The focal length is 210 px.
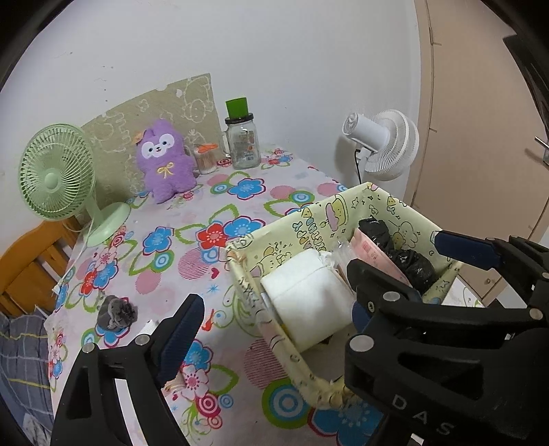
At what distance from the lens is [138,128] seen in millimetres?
433

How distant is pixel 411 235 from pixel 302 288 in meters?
0.138

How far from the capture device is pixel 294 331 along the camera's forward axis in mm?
170

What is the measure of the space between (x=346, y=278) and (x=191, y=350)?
19.2 cm

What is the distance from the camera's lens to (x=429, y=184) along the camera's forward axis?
95.8 cm

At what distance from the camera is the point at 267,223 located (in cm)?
35.7

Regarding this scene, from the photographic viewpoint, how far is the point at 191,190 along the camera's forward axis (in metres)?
0.486

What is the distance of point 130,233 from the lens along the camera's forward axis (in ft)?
1.292

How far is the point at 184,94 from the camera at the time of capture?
44.2cm

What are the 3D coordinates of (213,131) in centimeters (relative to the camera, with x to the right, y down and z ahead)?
(-19.0, -32.3, 55.2)

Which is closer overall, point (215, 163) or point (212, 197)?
point (212, 197)

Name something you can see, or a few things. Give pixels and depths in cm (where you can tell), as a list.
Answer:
- pink packet (374, 254): 19.9 cm
- purple plush (165, 161): 43.2 cm
- grey rolled sock (115, 312): 21.1 cm
- black bag (393, 253): 20.2 cm
- green fan (58, 172)
- white soft pack (309, 298): 18.3 cm

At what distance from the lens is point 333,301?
0.580 ft

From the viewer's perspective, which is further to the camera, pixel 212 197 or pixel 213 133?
pixel 213 133

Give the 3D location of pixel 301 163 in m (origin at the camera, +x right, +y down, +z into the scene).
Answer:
(0.064, -0.195, 0.515)

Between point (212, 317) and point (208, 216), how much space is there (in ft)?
0.714

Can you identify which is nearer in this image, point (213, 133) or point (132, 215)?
point (132, 215)

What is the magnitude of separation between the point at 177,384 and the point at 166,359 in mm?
171
